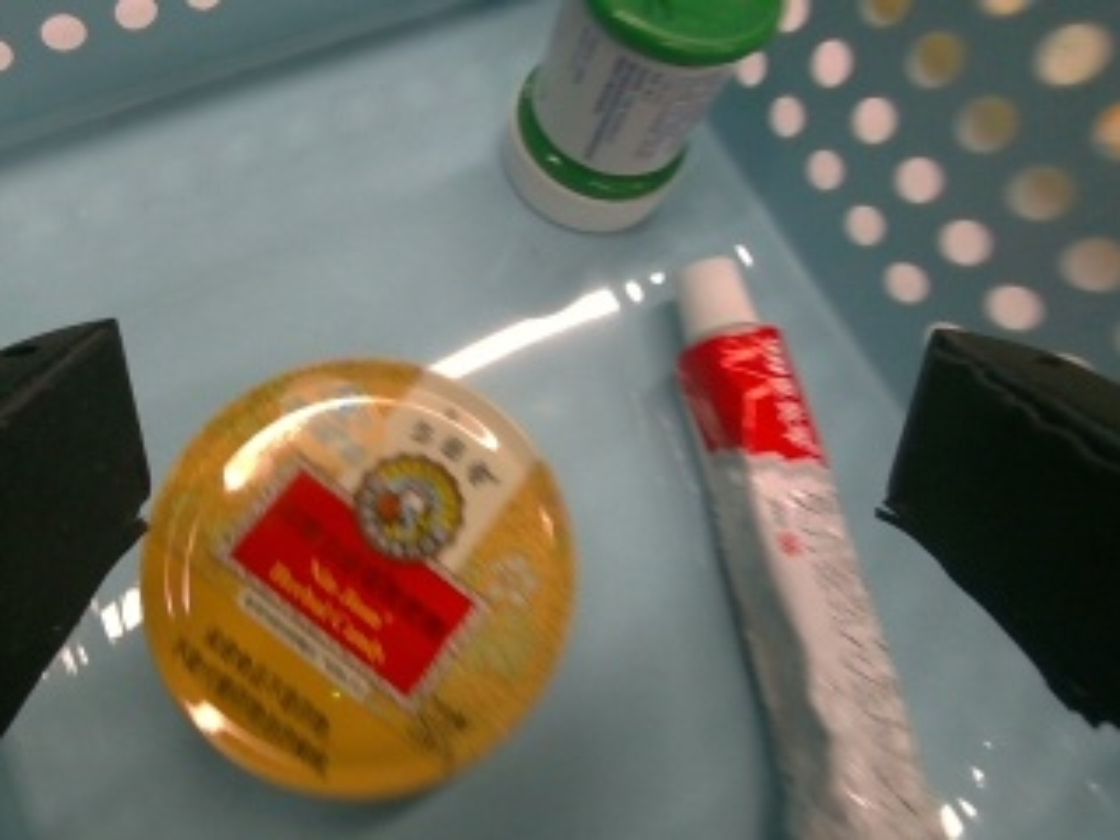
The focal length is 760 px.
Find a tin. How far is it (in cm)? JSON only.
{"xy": [358, 579], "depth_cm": 12.2}
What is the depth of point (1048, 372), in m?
0.074
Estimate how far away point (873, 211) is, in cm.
15.7
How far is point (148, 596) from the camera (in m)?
0.117
